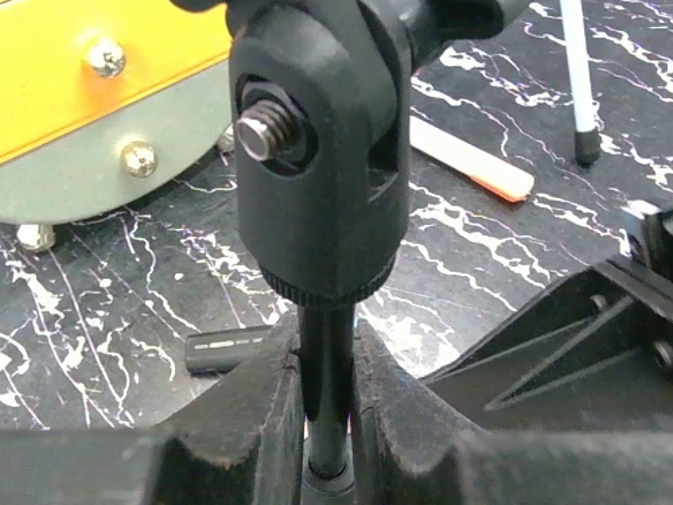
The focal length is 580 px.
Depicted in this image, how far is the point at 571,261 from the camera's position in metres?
0.400

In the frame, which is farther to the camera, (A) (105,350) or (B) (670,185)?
(B) (670,185)

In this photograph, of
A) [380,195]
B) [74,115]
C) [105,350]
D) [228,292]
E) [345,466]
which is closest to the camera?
[380,195]

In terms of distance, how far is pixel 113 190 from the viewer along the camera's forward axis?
1.264ft

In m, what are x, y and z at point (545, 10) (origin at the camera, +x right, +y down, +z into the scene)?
(0.210, -0.243, 0.583)

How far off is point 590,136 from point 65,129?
1.204ft

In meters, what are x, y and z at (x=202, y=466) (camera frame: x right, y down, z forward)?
(-0.009, 0.015, 0.041)

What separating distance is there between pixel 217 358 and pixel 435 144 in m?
0.235

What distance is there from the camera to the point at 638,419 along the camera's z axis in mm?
130

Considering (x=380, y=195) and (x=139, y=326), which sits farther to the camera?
(x=139, y=326)

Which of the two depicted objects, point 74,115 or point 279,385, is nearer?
point 279,385

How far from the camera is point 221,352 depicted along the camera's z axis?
34.5 cm

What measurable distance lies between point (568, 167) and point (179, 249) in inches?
11.84

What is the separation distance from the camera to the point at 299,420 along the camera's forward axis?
112mm

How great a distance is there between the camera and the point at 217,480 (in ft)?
0.141

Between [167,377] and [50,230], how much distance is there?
0.451 ft

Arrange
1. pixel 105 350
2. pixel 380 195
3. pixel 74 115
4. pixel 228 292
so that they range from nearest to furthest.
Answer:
pixel 380 195
pixel 74 115
pixel 105 350
pixel 228 292

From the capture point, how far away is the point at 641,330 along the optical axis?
0.483ft

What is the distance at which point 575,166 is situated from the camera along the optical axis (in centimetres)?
45.4

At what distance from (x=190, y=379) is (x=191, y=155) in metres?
0.159

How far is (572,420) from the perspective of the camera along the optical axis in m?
0.136

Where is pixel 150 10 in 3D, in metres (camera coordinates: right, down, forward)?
(-0.103, -0.134, 0.321)

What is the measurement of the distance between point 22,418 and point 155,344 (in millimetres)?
84
